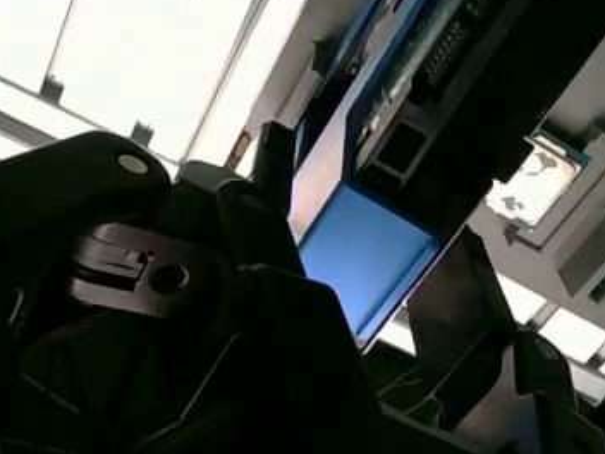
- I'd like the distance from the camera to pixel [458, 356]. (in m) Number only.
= 0.129
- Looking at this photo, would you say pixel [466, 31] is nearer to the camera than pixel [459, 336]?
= yep
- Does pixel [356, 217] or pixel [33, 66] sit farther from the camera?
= pixel [33, 66]
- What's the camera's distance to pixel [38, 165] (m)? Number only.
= 0.097
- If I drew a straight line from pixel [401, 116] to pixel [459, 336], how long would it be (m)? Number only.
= 0.045
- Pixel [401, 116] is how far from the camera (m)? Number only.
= 0.116
